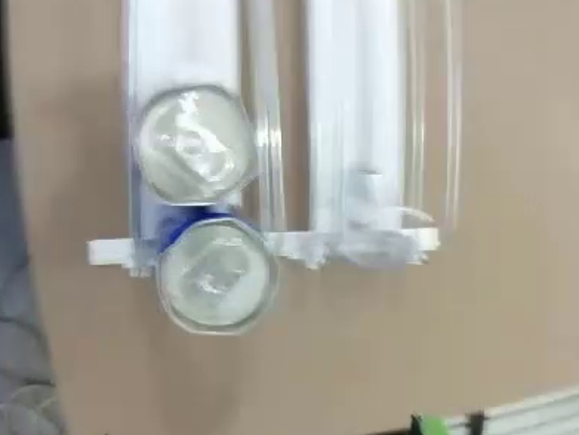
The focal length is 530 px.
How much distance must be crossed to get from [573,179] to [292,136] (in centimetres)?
25.5

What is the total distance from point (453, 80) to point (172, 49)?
0.674 ft

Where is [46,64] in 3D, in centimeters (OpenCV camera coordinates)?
(-15.6, -10.5, 31.8)

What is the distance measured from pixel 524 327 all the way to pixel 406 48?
25.6 cm

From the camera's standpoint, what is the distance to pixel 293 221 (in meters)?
0.370

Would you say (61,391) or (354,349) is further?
(354,349)

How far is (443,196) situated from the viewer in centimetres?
39.8

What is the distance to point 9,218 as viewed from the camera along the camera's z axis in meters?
1.154

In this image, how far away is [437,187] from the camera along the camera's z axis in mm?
395

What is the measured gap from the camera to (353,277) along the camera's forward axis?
15.38 inches

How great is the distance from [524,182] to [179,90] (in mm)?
313

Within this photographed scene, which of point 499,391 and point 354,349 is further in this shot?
point 499,391

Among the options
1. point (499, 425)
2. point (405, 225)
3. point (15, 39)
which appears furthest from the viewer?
point (499, 425)

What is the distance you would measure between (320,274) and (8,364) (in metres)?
1.148

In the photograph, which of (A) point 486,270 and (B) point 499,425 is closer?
(A) point 486,270

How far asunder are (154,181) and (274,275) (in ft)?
0.214

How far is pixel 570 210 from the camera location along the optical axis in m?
0.429

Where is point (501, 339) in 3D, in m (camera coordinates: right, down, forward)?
(0.185, 0.100, 0.431)

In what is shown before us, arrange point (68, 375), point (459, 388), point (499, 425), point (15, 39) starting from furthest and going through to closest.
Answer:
point (499, 425) > point (459, 388) > point (68, 375) > point (15, 39)

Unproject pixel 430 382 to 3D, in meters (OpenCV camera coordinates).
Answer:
(0.119, 0.134, 0.420)

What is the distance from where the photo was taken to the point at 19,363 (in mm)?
1205

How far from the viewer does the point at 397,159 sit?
37.8cm

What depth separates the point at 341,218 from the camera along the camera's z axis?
1.222 ft
